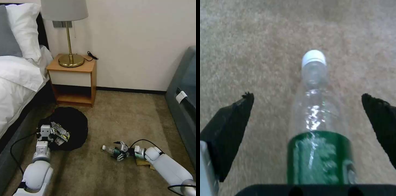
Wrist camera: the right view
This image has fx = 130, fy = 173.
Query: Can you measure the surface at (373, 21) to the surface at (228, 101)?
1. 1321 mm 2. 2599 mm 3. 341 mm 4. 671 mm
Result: 3
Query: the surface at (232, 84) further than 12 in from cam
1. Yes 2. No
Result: 2
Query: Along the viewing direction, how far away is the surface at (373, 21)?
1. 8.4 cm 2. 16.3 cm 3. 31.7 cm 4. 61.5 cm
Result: 3
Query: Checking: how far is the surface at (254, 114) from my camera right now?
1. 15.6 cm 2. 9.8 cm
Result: 1
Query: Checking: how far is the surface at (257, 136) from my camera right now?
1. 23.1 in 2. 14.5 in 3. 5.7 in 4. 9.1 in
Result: 3
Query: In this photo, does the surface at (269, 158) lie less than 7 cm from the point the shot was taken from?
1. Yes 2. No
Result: 2
